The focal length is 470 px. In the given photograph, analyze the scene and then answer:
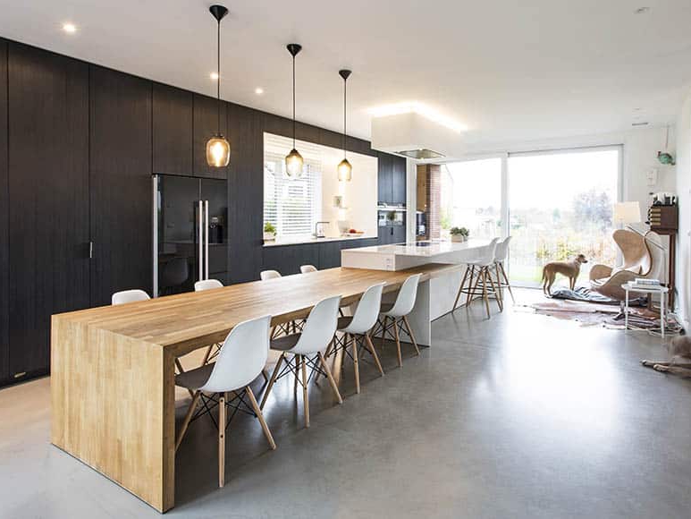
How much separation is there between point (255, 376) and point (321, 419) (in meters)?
0.78

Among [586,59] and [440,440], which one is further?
[586,59]

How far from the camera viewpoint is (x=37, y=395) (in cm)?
352

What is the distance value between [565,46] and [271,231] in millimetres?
4249

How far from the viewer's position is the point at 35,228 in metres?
3.84

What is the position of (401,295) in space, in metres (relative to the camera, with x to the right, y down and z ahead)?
(0.49, 0.32, 4.12)

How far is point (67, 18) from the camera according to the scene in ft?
10.8

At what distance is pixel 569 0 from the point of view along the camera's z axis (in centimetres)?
309

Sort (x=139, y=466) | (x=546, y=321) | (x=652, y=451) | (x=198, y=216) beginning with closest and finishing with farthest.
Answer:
(x=139, y=466)
(x=652, y=451)
(x=198, y=216)
(x=546, y=321)

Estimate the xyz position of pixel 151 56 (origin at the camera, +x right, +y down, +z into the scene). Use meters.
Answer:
(-1.71, -1.78, 4.06)

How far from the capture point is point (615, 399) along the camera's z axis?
11.4 feet

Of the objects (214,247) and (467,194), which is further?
(467,194)

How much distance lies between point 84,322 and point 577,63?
456cm

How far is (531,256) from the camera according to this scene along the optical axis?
9.15m

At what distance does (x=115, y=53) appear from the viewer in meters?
3.97

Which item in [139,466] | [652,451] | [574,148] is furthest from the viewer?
[574,148]

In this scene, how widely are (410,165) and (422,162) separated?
263 mm

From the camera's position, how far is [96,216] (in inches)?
169

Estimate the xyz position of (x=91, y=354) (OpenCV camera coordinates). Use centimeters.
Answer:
(-133, 50, 240)

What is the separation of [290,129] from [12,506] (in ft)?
18.0

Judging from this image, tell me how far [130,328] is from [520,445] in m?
2.29

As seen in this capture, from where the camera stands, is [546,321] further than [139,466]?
Yes

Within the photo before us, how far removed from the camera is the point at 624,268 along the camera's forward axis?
725 centimetres
